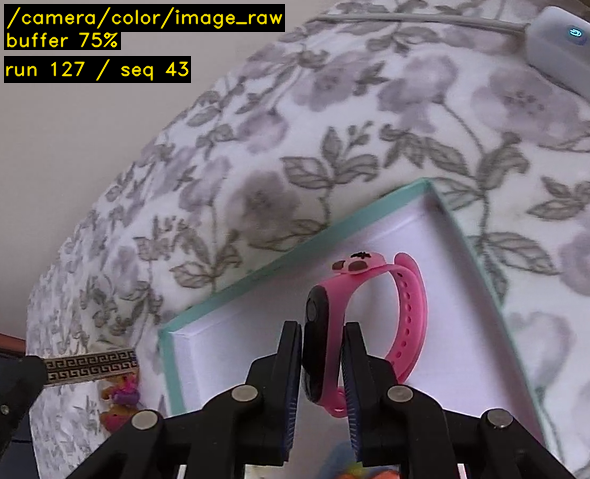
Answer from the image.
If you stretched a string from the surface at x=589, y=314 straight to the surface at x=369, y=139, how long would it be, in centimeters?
18.2cm
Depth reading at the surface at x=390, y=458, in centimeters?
6.2cm
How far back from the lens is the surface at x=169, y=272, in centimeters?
30.6cm
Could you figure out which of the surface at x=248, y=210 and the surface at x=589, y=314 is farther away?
the surface at x=248, y=210
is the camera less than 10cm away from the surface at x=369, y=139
no
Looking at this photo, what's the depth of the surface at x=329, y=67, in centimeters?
26.5cm
